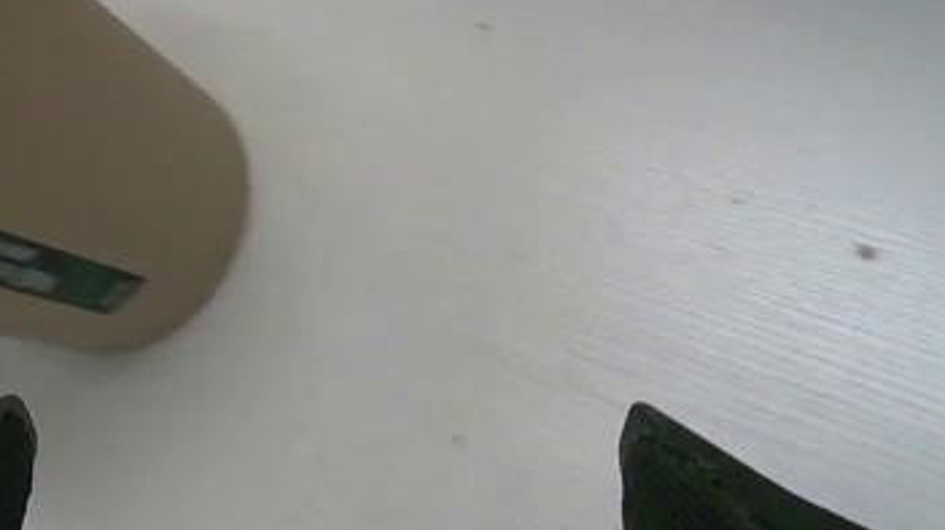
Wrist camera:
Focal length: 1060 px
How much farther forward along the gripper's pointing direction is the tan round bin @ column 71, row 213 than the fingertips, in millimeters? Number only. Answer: 219
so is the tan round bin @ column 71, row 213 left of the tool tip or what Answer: Yes.
